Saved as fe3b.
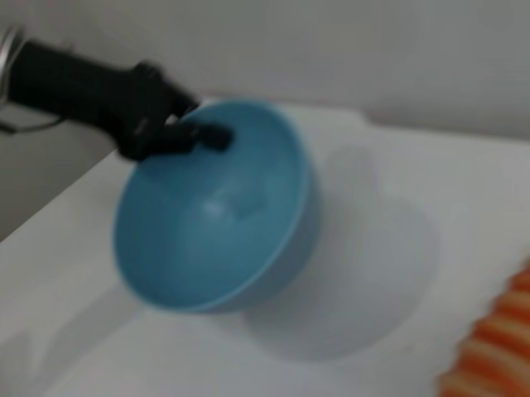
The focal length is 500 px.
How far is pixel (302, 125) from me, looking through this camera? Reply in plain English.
Relative to the camera, pixel (302, 125) sits at a depth of 26.5 inches.
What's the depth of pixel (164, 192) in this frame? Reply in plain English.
Pixel (164, 192) has a depth from the camera of 19.6 inches.
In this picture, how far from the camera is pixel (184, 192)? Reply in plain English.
The distance between the lens and pixel (184, 192) is 19.8 inches.
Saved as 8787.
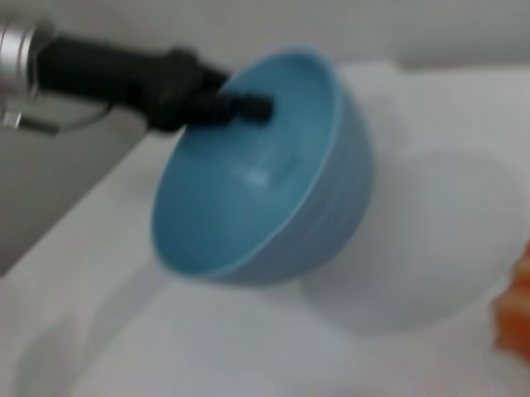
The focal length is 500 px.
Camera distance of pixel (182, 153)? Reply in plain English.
Seen from the camera, pixel (182, 153) lies at a depth of 18.9 inches.
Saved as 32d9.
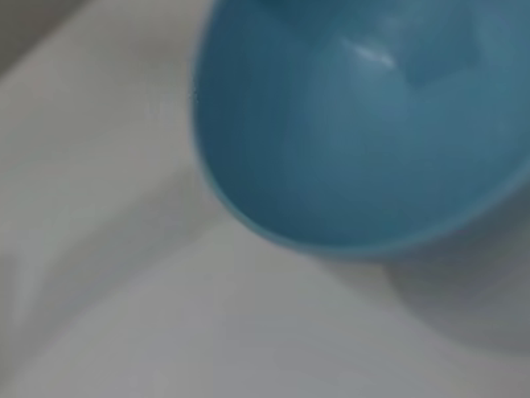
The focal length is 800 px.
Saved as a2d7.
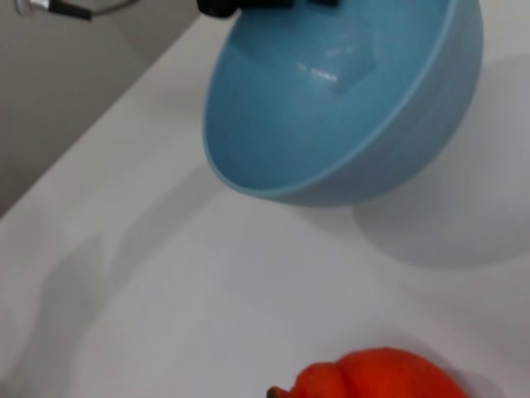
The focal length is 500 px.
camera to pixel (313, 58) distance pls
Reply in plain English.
Seen from the camera, pixel (313, 58) lies at a depth of 14.3 inches.
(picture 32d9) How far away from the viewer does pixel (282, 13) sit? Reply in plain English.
The z-distance from the camera to pixel (282, 13) is 16.2 inches.
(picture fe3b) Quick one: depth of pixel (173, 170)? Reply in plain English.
Pixel (173, 170) lies at roughly 19.5 inches from the camera.
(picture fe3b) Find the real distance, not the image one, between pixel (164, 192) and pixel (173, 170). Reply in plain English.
From pixel (164, 192) to pixel (173, 170) it is 1.0 inches.
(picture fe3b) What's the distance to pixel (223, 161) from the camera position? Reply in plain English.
Along the camera's viewing axis, pixel (223, 161) is 19.6 inches out.
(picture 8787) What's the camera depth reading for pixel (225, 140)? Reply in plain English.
The estimated depth of pixel (225, 140) from the camera is 18.9 inches.
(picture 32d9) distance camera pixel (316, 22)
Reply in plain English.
Measured from the camera, pixel (316, 22) is 16.3 inches away.
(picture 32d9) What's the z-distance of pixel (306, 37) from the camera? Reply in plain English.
Pixel (306, 37) has a depth from the camera of 16.4 inches.
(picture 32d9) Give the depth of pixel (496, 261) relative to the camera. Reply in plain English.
From the lens, pixel (496, 261) is about 16.1 inches away.
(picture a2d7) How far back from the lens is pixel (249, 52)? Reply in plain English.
The distance between the lens and pixel (249, 52) is 14.3 inches.
